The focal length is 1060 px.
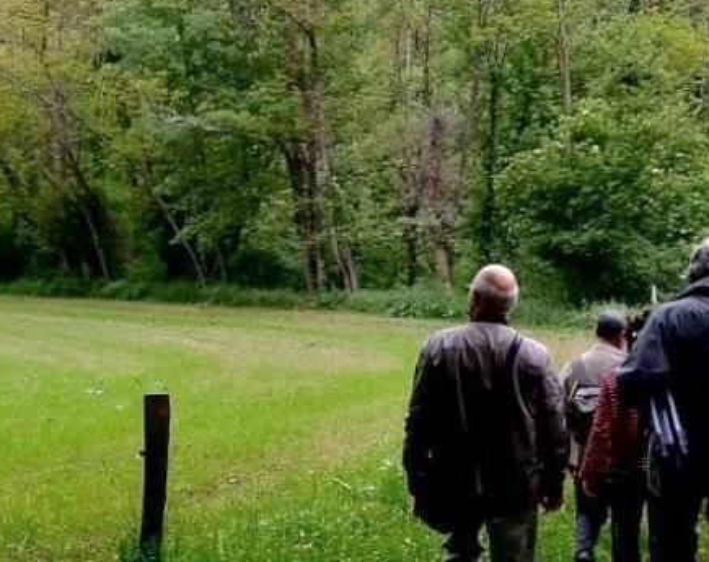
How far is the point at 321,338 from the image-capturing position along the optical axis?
25.6 metres

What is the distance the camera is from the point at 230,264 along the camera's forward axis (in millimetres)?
40507

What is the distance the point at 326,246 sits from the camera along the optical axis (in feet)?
121

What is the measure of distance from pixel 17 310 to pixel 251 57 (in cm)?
1157

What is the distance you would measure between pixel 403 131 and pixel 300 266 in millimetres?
6120

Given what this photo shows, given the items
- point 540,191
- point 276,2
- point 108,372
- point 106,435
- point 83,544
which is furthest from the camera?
point 276,2

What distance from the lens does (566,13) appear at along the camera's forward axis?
1268 inches

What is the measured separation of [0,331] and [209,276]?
13117 mm

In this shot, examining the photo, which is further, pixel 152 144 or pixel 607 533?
pixel 152 144

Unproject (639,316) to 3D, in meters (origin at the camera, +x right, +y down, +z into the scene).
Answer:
(1.95, 0.25, 7.10)

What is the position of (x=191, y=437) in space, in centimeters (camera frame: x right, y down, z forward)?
(-194, 188, 1302)

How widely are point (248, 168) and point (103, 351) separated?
15116 mm

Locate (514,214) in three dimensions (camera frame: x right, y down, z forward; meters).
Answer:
(4.45, -1.86, 29.21)

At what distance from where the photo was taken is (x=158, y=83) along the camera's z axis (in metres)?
35.6

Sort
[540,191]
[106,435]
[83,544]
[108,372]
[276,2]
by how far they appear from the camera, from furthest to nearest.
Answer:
[276,2], [540,191], [108,372], [106,435], [83,544]

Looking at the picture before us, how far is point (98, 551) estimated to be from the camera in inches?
318

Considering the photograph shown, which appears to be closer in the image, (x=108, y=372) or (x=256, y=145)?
(x=108, y=372)

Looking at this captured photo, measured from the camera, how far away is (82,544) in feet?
27.2

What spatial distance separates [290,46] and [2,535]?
27.5 m

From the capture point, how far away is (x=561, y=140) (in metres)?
27.5

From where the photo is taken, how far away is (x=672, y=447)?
4.90m

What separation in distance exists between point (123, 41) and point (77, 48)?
3.24 metres

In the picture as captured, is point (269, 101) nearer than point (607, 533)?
No
